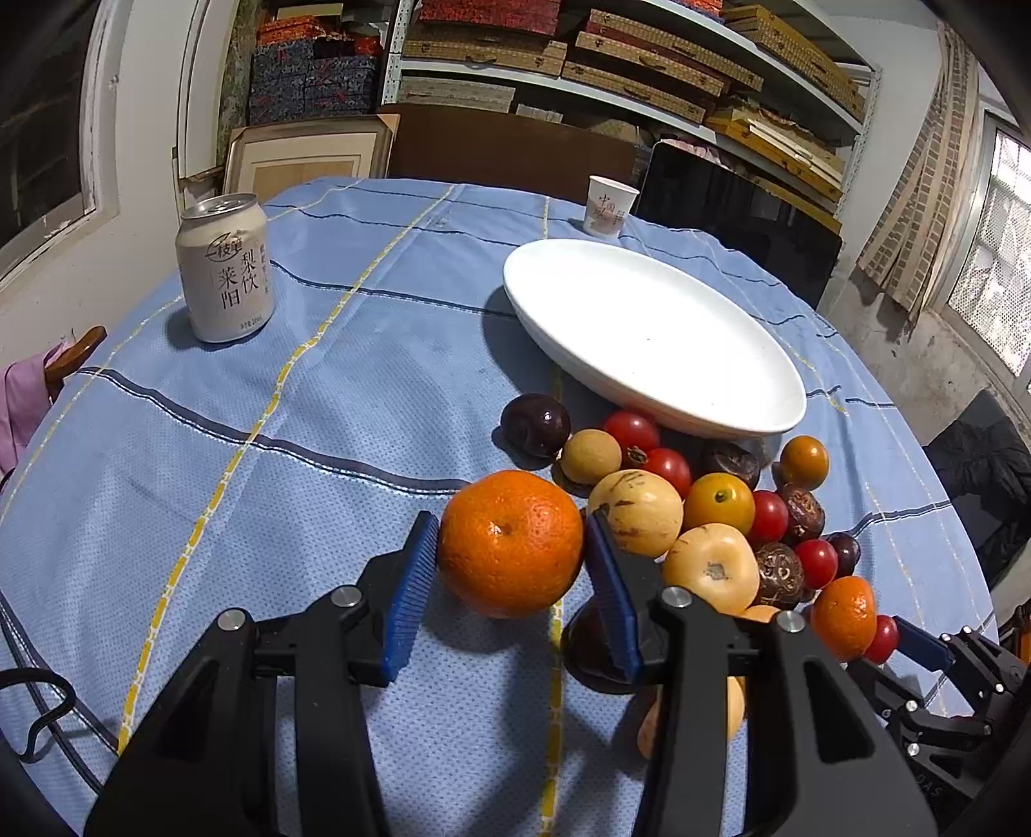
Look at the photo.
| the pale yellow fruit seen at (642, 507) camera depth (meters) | 0.143 |
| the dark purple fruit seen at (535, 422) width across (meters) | 0.033 |
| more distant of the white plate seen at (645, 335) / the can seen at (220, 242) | white plate |
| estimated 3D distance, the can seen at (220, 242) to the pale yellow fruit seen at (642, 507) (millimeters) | 257 |
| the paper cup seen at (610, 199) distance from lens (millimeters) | 463 |
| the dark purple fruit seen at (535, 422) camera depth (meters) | 0.184 |
